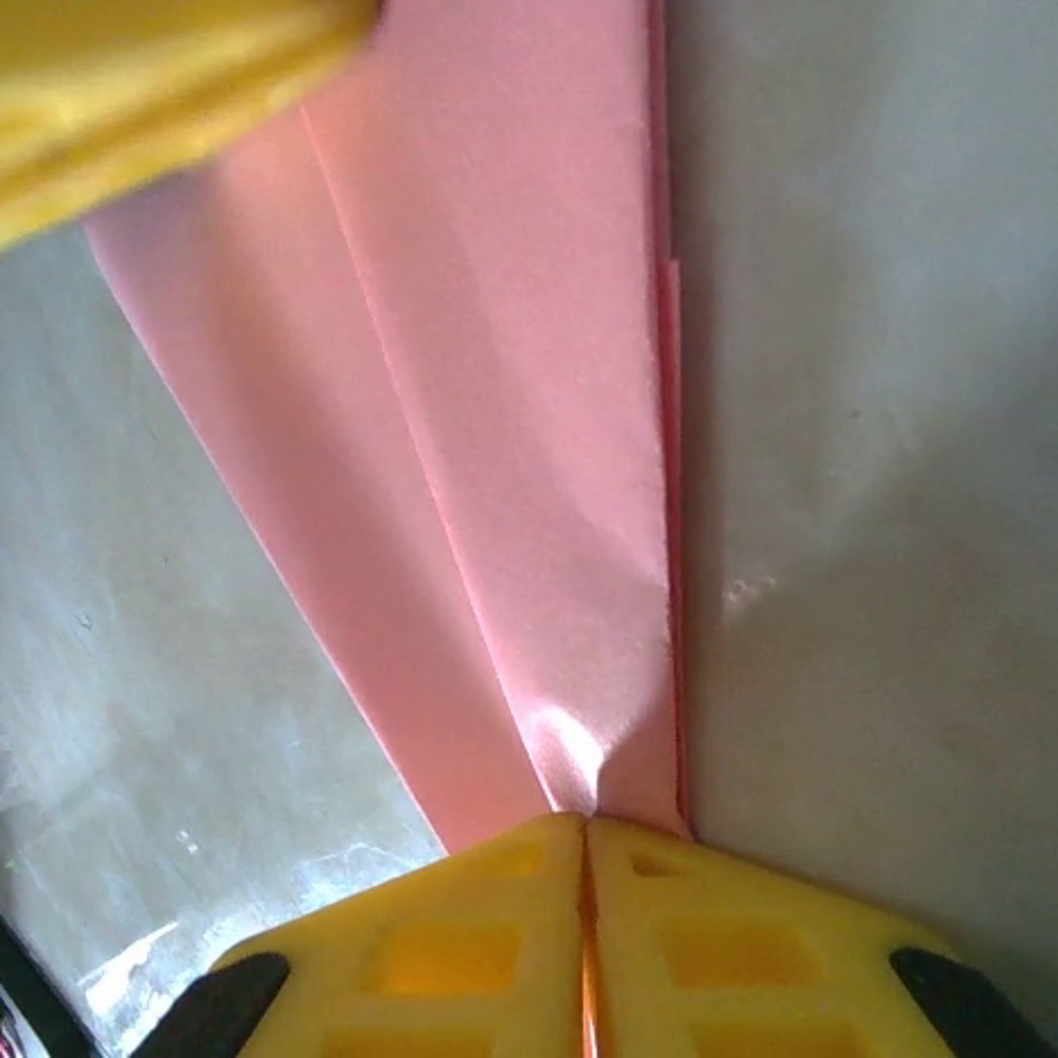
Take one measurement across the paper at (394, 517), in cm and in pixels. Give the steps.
Real size ≈ 8.3 cm
Opposite edges: (369, 43), (409, 784)
Size in pixels = sqrt((409 - 369)^2 + (784 - 43)^2) = 742 px
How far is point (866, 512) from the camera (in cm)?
6.3
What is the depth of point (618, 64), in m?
0.063
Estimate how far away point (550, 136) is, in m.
0.068
